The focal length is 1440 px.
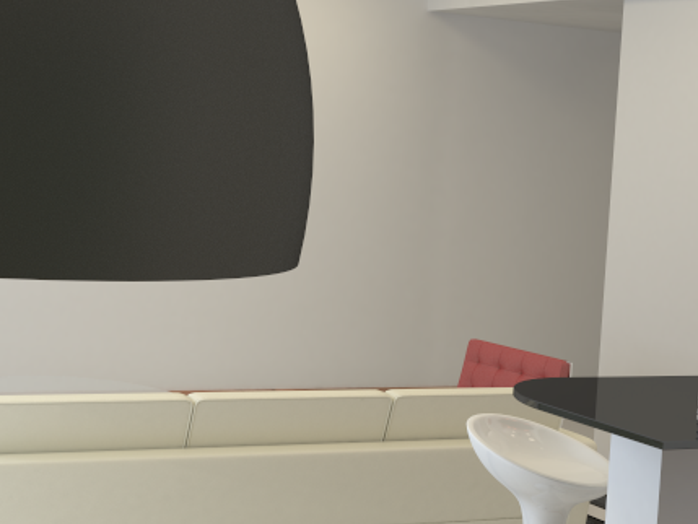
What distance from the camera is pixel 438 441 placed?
5.37m

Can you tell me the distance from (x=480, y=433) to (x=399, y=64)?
6.00m

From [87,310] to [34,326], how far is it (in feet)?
1.16

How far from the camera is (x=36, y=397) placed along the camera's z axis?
15.1 feet

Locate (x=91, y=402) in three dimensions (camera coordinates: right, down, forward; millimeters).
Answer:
(-830, 454, 4647)

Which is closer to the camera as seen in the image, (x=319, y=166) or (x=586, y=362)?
(x=319, y=166)

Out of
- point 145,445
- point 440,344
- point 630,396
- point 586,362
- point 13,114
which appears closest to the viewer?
point 13,114

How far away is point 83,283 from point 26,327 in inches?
17.9

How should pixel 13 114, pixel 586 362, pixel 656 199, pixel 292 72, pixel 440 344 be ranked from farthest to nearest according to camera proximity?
pixel 586 362 → pixel 440 344 → pixel 656 199 → pixel 292 72 → pixel 13 114

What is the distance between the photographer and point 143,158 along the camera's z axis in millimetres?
992

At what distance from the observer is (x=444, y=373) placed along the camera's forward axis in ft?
34.7

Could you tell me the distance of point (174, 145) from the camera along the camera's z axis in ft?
3.31

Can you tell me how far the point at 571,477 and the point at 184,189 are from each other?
11.2 feet

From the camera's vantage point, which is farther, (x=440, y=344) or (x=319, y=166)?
(x=440, y=344)

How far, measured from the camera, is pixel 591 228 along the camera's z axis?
36.5ft

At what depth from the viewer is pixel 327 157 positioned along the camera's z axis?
32.5ft

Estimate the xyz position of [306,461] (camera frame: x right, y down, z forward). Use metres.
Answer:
(-0.15, 0.68, 5.03)

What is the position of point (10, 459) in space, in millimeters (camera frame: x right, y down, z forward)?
(-1061, 620, 4503)

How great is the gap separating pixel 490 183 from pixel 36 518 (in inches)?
256

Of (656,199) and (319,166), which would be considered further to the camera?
(319,166)

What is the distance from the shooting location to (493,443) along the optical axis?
14.6 ft

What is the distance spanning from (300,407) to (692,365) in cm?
367

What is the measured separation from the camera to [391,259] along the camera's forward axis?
10246 millimetres
